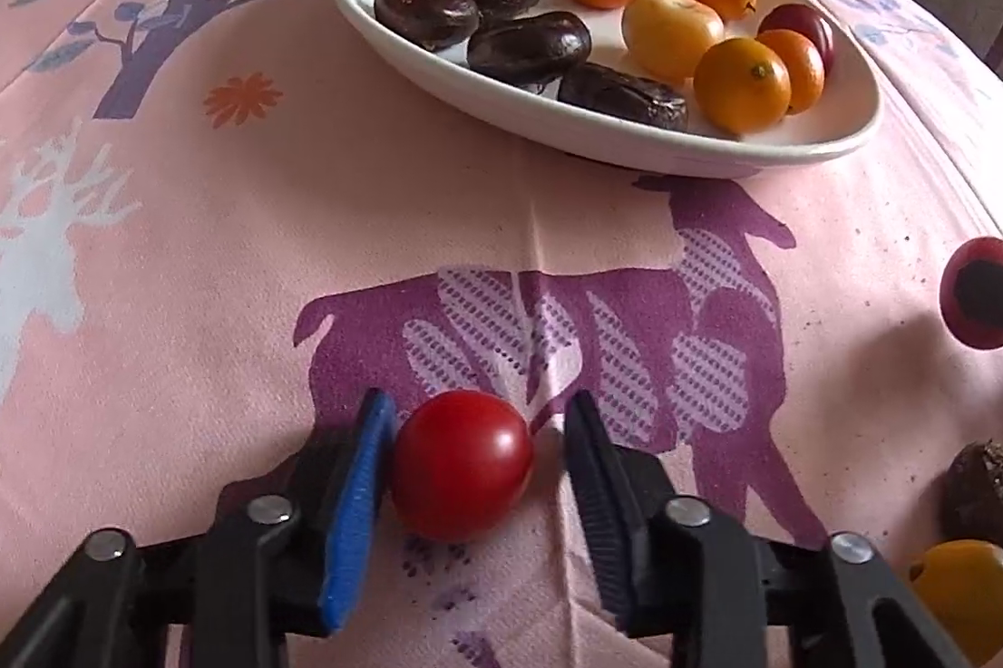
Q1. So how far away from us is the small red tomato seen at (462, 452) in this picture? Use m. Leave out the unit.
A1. 0.10

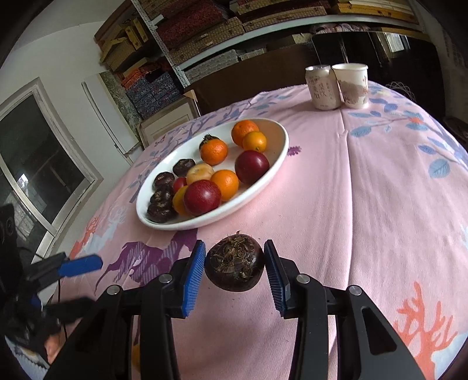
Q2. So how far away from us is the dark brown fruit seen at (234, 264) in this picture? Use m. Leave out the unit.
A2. 0.10

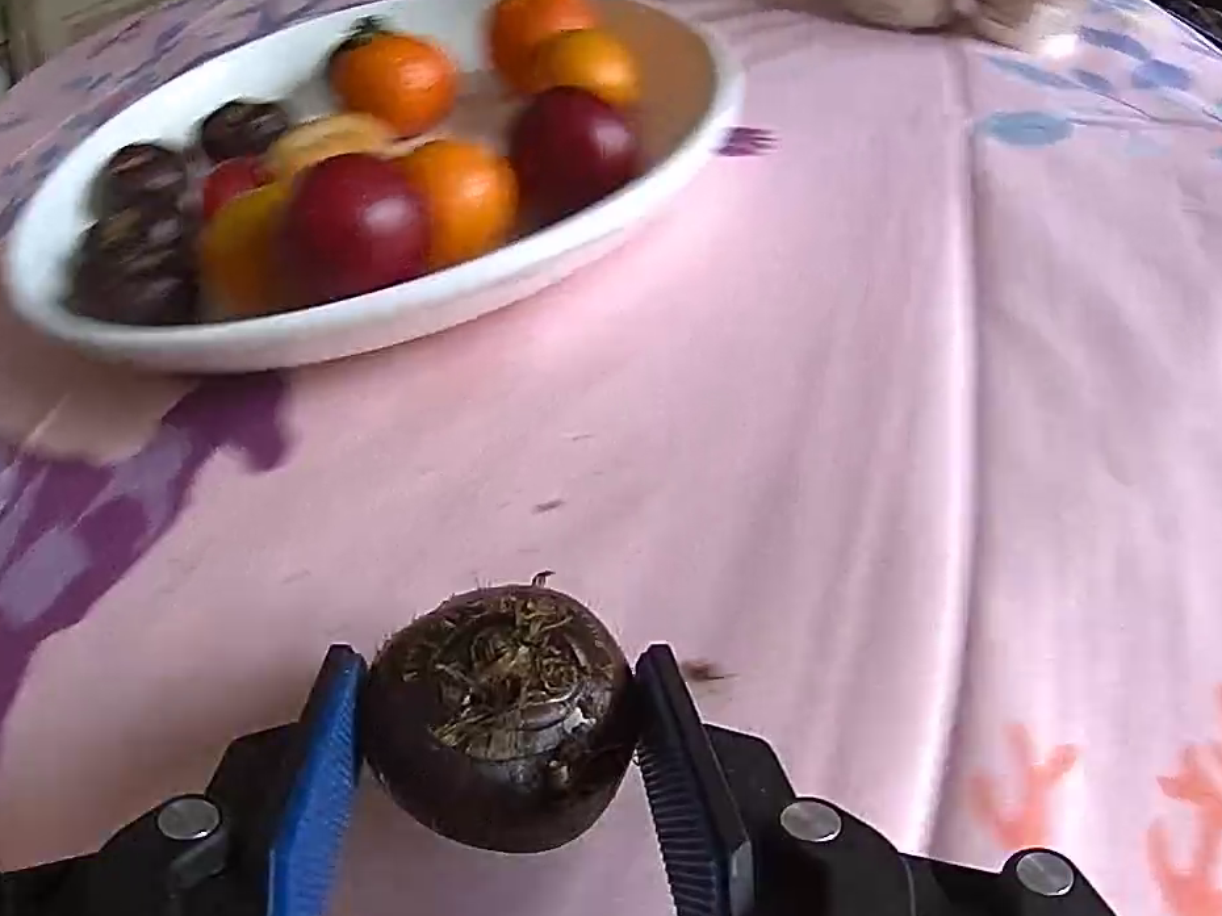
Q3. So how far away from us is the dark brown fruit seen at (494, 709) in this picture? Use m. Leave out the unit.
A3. 0.11

